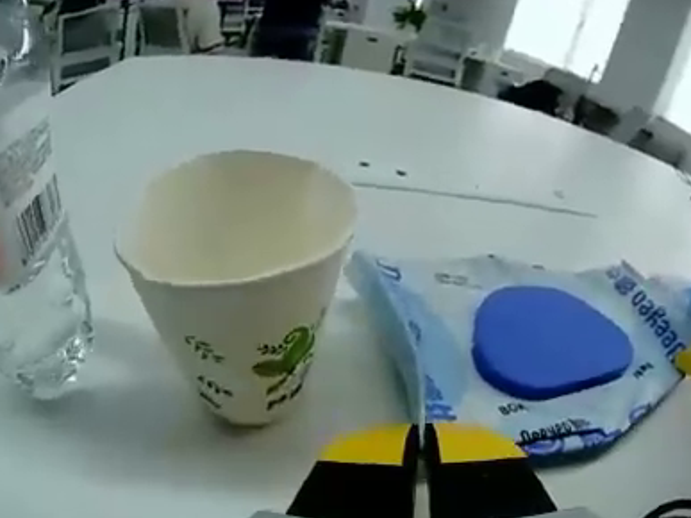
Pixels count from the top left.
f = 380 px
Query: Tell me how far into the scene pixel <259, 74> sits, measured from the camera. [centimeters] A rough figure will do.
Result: 60 centimeters
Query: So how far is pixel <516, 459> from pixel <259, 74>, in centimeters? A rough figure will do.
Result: 67 centimeters
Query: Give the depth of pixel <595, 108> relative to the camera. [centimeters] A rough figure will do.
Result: 202 centimeters
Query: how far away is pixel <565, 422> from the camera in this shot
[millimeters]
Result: 134 millimeters
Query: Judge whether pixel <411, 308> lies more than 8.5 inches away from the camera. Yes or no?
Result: no
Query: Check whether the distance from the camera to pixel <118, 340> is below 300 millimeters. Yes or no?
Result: yes
